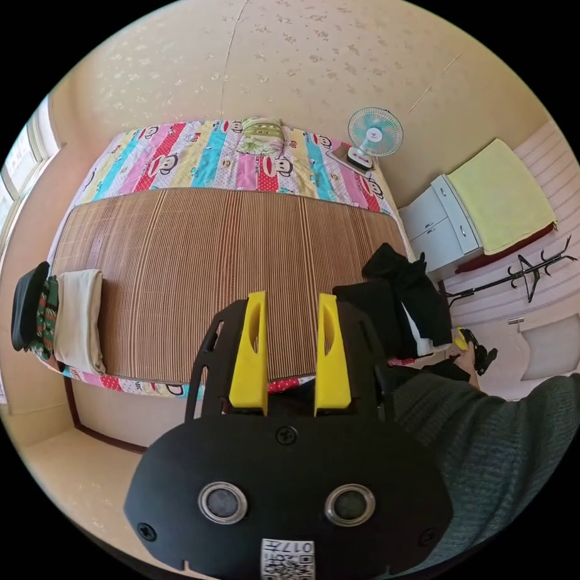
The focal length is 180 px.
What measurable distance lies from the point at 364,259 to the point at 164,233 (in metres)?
0.946

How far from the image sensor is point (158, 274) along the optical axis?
0.581 meters

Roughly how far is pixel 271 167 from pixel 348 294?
0.836 metres

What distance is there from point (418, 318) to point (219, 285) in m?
0.873

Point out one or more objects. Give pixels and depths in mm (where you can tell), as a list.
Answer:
- black pants (402, 298): 737 mm
- black coat rack (525, 276)
- striped cartoon-monkey bedsheet (205, 159): 788 mm
- yellow towel (503, 198)
- small floral pillow (261, 129)
- grey-green knitted sleeve (499, 449)

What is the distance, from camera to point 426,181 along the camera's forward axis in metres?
1.540

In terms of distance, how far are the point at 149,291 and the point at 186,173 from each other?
64.9cm

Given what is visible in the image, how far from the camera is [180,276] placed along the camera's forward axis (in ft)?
1.983

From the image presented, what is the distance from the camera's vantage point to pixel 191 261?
0.635 m

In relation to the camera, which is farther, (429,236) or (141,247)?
(429,236)

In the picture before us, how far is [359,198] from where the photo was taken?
1028 mm

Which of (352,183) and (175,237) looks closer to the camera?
(175,237)

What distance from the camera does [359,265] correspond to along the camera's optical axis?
0.841 metres

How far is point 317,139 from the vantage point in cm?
114.7

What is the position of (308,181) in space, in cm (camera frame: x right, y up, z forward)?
(10.8, 64.2, 93.8)

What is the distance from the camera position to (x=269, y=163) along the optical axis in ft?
2.982

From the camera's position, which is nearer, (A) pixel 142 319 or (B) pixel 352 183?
(A) pixel 142 319

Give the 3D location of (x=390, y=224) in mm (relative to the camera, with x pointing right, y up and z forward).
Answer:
(669, 447, 1033)
